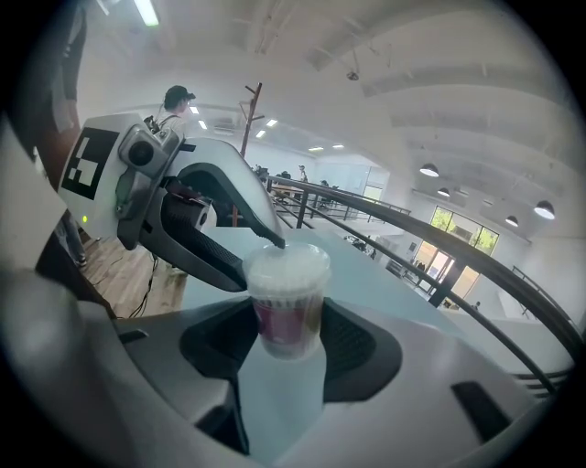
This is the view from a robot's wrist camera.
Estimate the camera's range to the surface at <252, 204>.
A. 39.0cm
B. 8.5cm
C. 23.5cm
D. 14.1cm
B

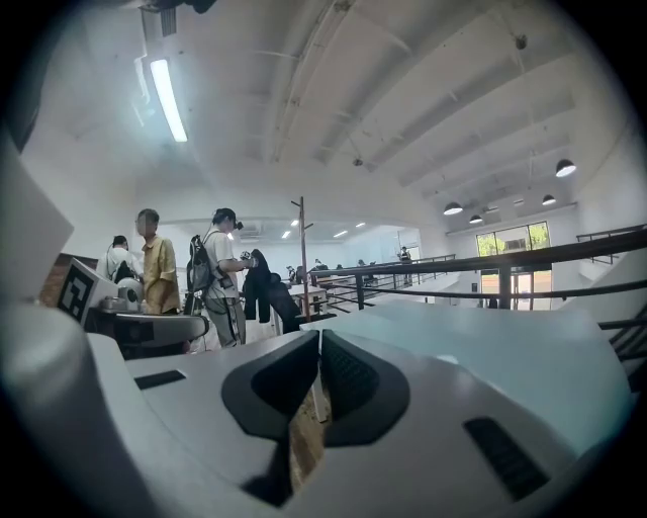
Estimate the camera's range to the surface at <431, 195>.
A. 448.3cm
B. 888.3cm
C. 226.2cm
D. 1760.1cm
A

